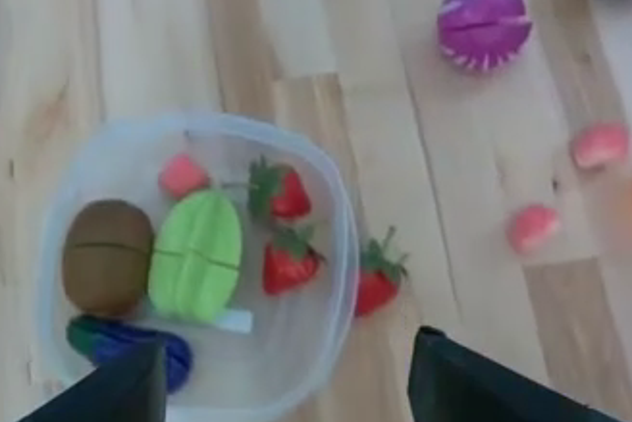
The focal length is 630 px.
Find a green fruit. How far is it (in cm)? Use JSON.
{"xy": [195, 259], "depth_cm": 33.6}
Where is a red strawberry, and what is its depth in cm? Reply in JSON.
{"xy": [289, 257], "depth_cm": 34.8}
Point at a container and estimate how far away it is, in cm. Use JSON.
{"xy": [261, 369], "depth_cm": 36.3}
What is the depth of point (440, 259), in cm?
37.9
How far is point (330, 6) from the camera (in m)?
0.43
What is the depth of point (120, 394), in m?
0.08
